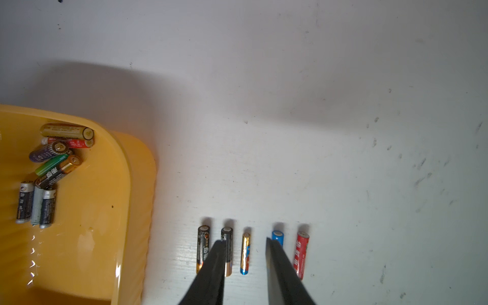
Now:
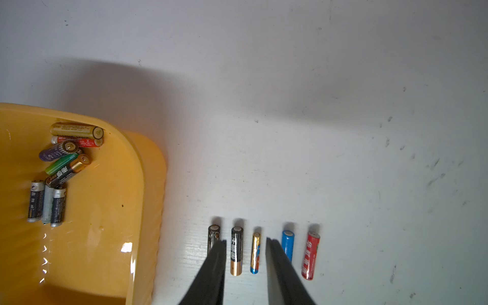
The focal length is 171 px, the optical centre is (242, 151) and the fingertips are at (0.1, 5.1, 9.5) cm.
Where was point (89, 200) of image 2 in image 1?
[79, 201]
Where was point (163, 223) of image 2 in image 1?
[153, 224]
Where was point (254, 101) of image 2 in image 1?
[244, 103]
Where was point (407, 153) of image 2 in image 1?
[394, 153]
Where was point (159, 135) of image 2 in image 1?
[149, 136]
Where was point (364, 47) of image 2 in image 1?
[350, 51]
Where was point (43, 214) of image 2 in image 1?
[32, 216]
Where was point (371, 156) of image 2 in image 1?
[359, 156]
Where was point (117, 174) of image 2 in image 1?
[107, 175]
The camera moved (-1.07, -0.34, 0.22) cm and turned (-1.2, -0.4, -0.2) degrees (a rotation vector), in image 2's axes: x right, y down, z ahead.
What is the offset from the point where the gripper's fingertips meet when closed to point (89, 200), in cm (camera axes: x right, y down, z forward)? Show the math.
Same point in image 1: (79, 201)
Lens distortion: small
Without the rotation = (79, 201) rotated by (1.2, 0.4, 0.2) degrees = (82, 196)
Parallax in x = 82 - 89 = -7 px, too small to triangulate
Depth ≈ 20.0 cm
Right of the camera ≈ -18.0 cm
Down from the camera ≈ 5.4 cm
Offset = (right, down, depth) - fingertips = (-18.0, 5.4, 20.0) - (0.1, 5.1, 9.5) = (-18.1, 0.3, 10.5) cm
Would the fingertips close on that exact spot? no
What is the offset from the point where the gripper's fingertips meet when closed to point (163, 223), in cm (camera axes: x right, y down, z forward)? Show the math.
Same point in image 1: (153, 224)
Lens distortion: small
Without the rotation = (153, 224) rotated by (1.2, 0.4, 0.2) degrees = (155, 219)
Parallax in x = 155 - 163 = -8 px, too small to triangulate
Depth ≈ 20.3 cm
Right of the camera ≈ -9.5 cm
Down from the camera ≈ 7.9 cm
Offset = (right, down, depth) - fingertips = (-9.5, 7.9, 20.3) - (0.1, 5.1, 9.5) = (-9.6, 2.8, 10.8) cm
Would the fingertips close on that exact spot? no
